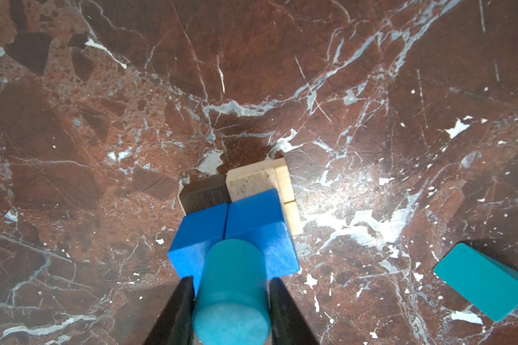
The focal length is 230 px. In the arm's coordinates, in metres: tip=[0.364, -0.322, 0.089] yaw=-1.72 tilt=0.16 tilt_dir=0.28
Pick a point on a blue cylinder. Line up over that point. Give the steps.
Blue cylinder: pixel (230, 316)
Going straight down, the gripper lands at: (233, 294)
Error right in the picture ~ 0.000 m
Error up in the picture ~ 0.003 m
Picture right, in the arm's axes = (cos(yaw), sin(yaw)) = (cos(-1.72), sin(-1.72)) = (-0.149, -0.989)
Picture up, in the arm's axes = (-sin(yaw), cos(yaw)) = (0.989, -0.149)
Move = error right * picture right + error up * picture up = 0.000 * (-0.149, -0.989) + 0.003 * (0.989, -0.149) = (0.003, 0.000) m
Target = tip + move = (0.364, -0.322) + (0.003, 0.000) = (0.367, -0.322) m
Length of the move = sqrt(0.003**2 + 0.000**2) = 0.003 m
Already lined up (within 0.02 m)? 0.003 < 0.02, so yes
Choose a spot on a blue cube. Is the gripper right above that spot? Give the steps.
Blue cube: pixel (200, 232)
Going straight down, the gripper lands at: (233, 294)
Error right in the picture ~ -0.018 m
Error up in the picture ~ 0.007 m
Picture right, in the arm's axes = (cos(yaw), sin(yaw)) = (cos(-1.72), sin(-1.72)) = (-0.149, -0.989)
Picture up, in the arm's axes = (-sin(yaw), cos(yaw)) = (0.989, -0.149)
Move = error right * picture right + error up * picture up = -0.018 * (-0.149, -0.989) + 0.007 * (0.989, -0.149) = (0.010, 0.017) m
Target = tip + move = (0.364, -0.322) + (0.010, 0.017) = (0.374, -0.305) m
Length of the move = sqrt(0.010**2 + 0.017**2) = 0.01972 m
Lined up (within 0.02 m)? 0.01972 < 0.02, so yes
